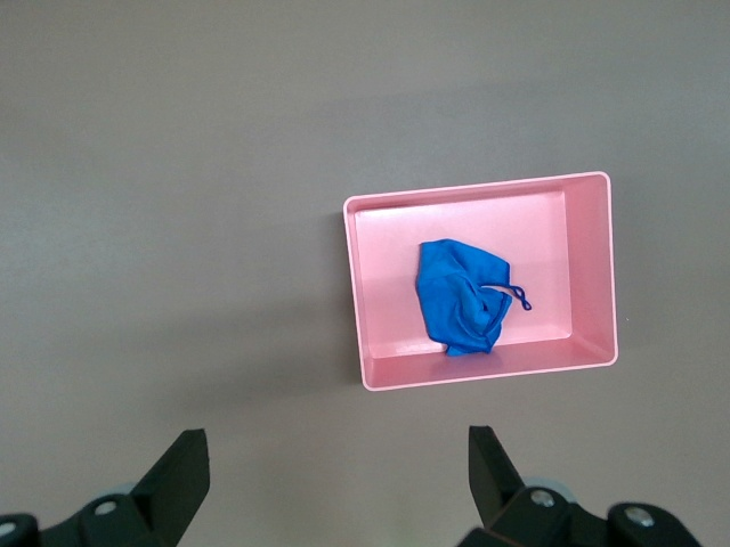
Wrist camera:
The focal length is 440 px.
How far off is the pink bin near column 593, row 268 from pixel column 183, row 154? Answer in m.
0.574 metres
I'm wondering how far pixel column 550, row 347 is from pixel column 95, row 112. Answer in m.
0.711 metres
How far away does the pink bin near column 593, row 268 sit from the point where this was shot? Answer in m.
0.572 metres
